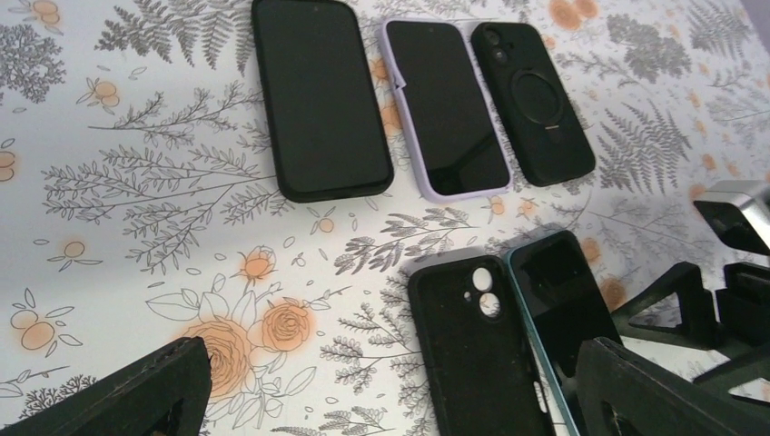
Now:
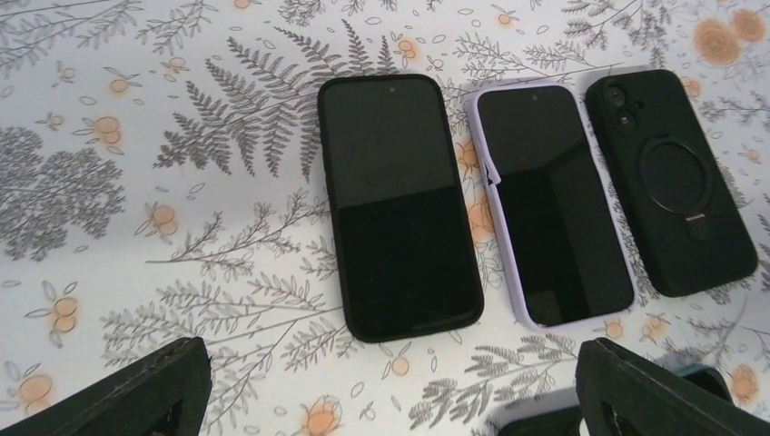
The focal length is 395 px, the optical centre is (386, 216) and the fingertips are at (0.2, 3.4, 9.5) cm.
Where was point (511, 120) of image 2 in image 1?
[413, 44]
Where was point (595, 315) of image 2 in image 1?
[482, 189]
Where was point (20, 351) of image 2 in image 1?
out of view
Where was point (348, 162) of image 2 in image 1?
[279, 59]
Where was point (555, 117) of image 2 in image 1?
[447, 46]
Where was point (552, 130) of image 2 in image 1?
[445, 55]
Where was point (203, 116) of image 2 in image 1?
[144, 13]
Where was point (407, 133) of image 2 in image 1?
[329, 44]
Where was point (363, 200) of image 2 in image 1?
[293, 90]
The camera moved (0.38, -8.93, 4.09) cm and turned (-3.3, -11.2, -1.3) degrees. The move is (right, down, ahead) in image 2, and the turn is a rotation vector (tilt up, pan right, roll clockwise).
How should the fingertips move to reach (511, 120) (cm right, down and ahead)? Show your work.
Same point in image 1: (413, 44)
Lens distortion: small
With the camera's turn undone = (413, 44) rotated by (3.3, 11.2, 1.3) degrees = (499, 11)
Parallax in y = 11 - 120 = -109 px
Pixels from centre = 11 - 216 = -205 px
Depth = (focal length × move down - pixels from centre × move ahead) / parallax = (395 × (-8.93) - (-205) × 4.09) / (-109) = (-3527.35 - (-838.45)) / (-109) = -2688.9 / (-109) = 24.7 cm
Right of the camera = (x - centre x) × depth / focal length = (511 - 386) × 24.7 / 395 = 7.8 cm
Down from the camera = (y - centre y) × depth / focal length = (120 - 216) × 24.7 / 395 = -6.0 cm
From the fingertips = (right, down, depth) - fingertips = (7.8, -6.0, 24.7) - (0.2, 3.4, 9.5) = (7.6, -9.4, 15.2) cm
Between the fingers? no
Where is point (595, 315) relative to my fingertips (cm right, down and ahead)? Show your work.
Same point in image 1: (482, 189)
Lens distortion: small
With the camera's turn undone = (482, 189) rotated by (3.3, 11.2, 1.3) degrees = (571, 166)
Parallax in y = 166 - 315 = -149 px
Pixels from centre = 166 - 216 = -50 px
Depth = (focal length × move down - pixels from centre × move ahead) / parallax = (395 × (-8.93) - (-50) × 4.09) / (-149) = (-3527.35 - (-204.5)) / (-149) = -3322.85 / (-149) = 22.3 cm
Right of the camera = (x - centre x) × depth / focal length = (595 - 386) × 22.3 / 395 = 11.8 cm
Down from the camera = (y - centre y) × depth / focal length = (315 - 216) × 22.3 / 395 = 5.6 cm
From the fingertips = (right, down, depth) - fingertips = (11.8, 5.6, 22.3) - (0.2, 3.4, 9.5) = (11.6, 2.2, 12.8) cm
Between the fingers? no
